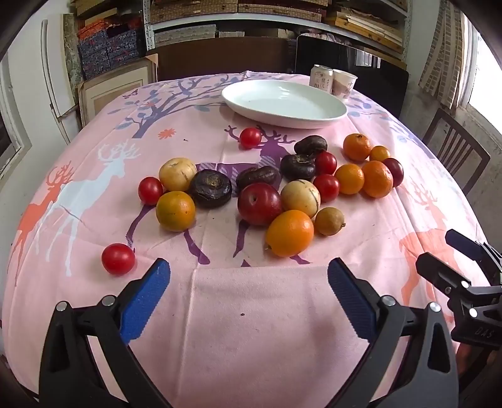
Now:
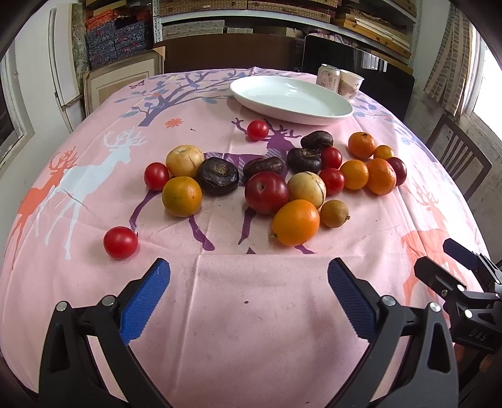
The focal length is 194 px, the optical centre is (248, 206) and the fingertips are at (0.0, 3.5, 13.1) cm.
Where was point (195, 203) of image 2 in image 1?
[188, 217]
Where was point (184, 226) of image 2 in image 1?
[179, 241]
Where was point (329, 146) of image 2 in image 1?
[323, 150]
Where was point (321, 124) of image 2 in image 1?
[315, 127]
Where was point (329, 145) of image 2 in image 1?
[323, 150]
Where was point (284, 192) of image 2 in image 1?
[276, 203]
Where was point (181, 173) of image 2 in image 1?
[174, 188]
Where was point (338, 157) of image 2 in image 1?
[333, 162]
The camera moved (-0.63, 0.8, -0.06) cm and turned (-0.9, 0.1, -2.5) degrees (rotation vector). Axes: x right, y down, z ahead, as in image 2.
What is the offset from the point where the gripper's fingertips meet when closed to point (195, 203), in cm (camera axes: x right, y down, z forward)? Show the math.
In image 1: (188, 217)
Lens distortion: small
Without the rotation = (188, 217) rotated by (0.9, -0.1, 2.5) degrees = (187, 211)
Parallax in x = 187 - 195 = -8 px, too small to triangulate
Depth ~ 16.3 cm
Right of the camera ~ -4.6 cm
Down from the camera ~ -0.3 cm
From the fingertips = (right, down, depth) - fingertips = (-4.6, -0.3, 16.3) - (0.0, 3.5, 13.1) = (-4.6, -3.8, 3.2) cm
Between the fingers? no
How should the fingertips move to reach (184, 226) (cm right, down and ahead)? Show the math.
In image 1: (179, 241)
Lens distortion: small
Without the rotation = (179, 241) rotated by (0.9, -0.1, 2.5) degrees = (177, 235)
Parallax in y = 235 - 226 = 9 px, too small to triangulate
Depth ~ 17.0 cm
Right of the camera ~ -5.9 cm
Down from the camera ~ 1.8 cm
From the fingertips = (right, down, depth) - fingertips = (-5.9, 1.8, 17.0) - (0.0, 3.5, 13.1) = (-5.9, -1.7, 3.9) cm
Between the fingers? no
